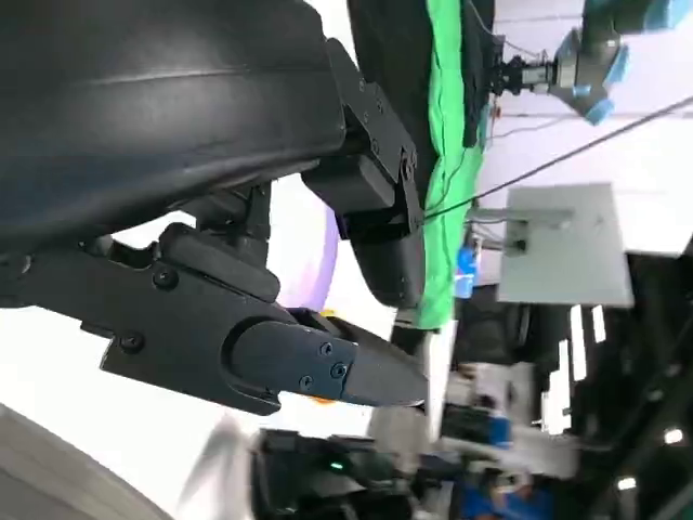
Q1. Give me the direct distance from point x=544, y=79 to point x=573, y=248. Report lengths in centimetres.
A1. Around 51 centimetres.

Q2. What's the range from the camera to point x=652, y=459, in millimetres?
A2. Around 3604 millimetres.

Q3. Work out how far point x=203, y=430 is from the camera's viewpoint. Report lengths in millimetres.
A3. Around 310 millimetres.

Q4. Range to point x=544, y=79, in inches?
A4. Around 37 inches.

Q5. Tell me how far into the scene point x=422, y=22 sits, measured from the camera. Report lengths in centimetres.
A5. Around 54 centimetres.

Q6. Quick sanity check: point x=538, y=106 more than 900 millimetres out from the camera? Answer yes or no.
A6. Yes.

